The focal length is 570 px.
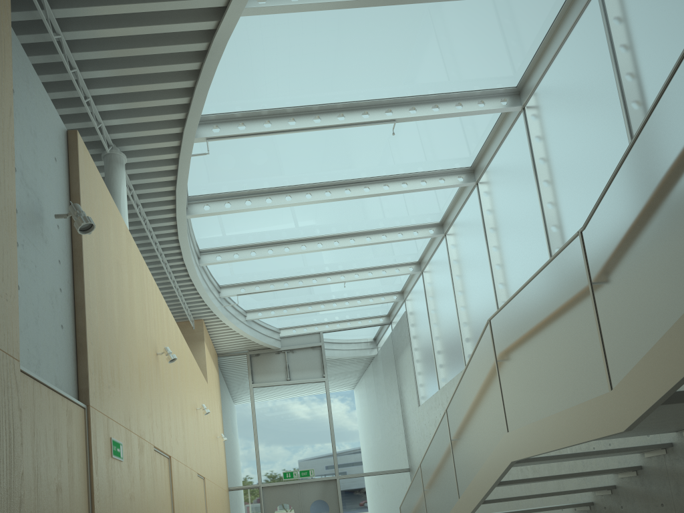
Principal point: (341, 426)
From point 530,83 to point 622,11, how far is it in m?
1.77

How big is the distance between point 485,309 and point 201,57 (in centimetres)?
544

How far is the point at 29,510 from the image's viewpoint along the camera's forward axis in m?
2.80

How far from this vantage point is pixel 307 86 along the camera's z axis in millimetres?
6415

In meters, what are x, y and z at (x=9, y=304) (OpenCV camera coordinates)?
(-1.60, -0.58, 2.73)

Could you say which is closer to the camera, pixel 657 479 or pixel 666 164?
pixel 666 164

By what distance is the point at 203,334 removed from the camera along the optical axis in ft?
39.1

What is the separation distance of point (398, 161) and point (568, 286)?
5.54 m

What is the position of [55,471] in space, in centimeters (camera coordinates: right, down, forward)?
(-161, 26, 318)

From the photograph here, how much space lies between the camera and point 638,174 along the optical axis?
9.44 ft

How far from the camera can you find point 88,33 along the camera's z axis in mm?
4653

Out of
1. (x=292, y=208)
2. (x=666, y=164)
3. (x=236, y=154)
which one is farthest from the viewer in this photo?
(x=292, y=208)

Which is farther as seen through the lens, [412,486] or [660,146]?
[412,486]

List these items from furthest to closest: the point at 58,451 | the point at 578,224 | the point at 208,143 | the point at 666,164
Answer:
1. the point at 208,143
2. the point at 578,224
3. the point at 58,451
4. the point at 666,164

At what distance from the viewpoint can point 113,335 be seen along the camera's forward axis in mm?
4591

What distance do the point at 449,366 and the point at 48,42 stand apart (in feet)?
26.2

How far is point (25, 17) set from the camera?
441 cm

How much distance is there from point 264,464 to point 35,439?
11.6m

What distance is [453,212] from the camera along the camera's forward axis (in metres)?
9.91

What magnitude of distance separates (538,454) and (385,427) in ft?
35.5

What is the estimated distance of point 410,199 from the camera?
9.44 meters

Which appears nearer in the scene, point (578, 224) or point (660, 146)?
point (660, 146)

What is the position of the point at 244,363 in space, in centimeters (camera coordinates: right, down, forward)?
(-257, -167, 1493)
